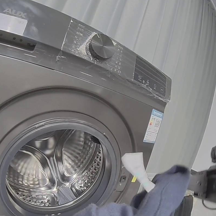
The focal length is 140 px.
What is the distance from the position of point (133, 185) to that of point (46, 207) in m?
0.31

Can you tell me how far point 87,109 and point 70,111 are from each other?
1.61 inches

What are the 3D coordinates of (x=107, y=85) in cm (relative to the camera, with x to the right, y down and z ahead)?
(-0.1, -5.4, 34.3)

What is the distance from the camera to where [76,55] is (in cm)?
28.5

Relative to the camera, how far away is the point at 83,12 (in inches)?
31.86

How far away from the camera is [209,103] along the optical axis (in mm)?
2011

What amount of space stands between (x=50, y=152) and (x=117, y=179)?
327 mm

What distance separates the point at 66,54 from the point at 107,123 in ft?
0.63

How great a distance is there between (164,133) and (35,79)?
1.47m

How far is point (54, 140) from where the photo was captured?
0.58 m

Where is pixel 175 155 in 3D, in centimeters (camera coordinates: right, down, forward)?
(91.5, 61.9, 169.7)

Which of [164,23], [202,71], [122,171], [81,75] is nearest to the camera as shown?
[81,75]

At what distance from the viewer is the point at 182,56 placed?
143.4 cm

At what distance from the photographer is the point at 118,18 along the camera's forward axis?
0.99 meters

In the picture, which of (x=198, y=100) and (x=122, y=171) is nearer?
(x=122, y=171)

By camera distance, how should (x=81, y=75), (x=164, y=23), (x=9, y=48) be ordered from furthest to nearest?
(x=164, y=23) → (x=81, y=75) → (x=9, y=48)

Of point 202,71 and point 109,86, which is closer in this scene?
point 109,86

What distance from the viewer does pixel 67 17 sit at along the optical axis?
0.908 feet

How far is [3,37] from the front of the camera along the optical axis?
0.717 ft

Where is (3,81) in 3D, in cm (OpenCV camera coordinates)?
(-19.1, -5.4, 22.9)

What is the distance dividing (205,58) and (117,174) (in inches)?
83.83

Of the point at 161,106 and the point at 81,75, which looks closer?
the point at 81,75

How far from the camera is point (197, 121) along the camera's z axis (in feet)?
6.14
